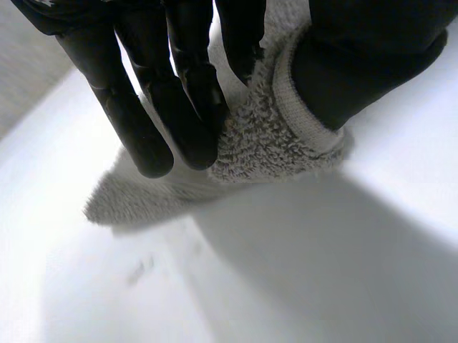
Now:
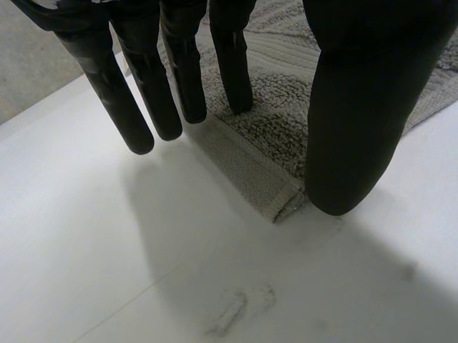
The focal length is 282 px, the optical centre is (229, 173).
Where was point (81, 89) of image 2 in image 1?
[56, 108]
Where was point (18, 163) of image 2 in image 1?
[22, 185]
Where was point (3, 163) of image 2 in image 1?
[11, 186]
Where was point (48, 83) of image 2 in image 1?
[27, 100]
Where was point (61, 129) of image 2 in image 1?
[48, 152]
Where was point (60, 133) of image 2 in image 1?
[47, 156]
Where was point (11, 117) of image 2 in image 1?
[4, 135]
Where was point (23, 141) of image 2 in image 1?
[21, 163]
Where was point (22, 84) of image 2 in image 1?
[6, 106]
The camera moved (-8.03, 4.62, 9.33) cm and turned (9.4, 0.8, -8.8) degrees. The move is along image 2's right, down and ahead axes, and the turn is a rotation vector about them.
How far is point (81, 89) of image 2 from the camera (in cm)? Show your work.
Same point in image 1: (56, 108)
Lens distortion: small
With the camera's turn undone = (56, 108) rotated by (-9.4, -0.8, 8.8) degrees = (64, 130)
Parallax in y = 130 - 89 = 41 px
Pixels from centre = 130 - 173 = -43 px
Depth = (focal length * move down - pixels from centre * move ahead) / parallax = (282 * 4.62 - (-43) * 9.33) / 41 = (1302.84 - (-401.19)) / 41 = 1704.03 / 41 = 41.6 cm
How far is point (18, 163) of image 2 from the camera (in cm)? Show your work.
Same point in image 1: (22, 185)
Lens distortion: small
With the camera's turn undone = (22, 185) rotated by (-9.4, -0.8, 8.8) degrees = (11, 199)
Parallax in y = 199 - 163 = 36 px
Pixels from centre = 199 - 173 = 26 px
Depth = (focal length * move down - pixels from centre * move ahead) / parallax = (282 * 4.62 - 26 * 9.33) / 36 = (1302.84 - 242.58) / 36 = 1060.26 / 36 = 29.5 cm
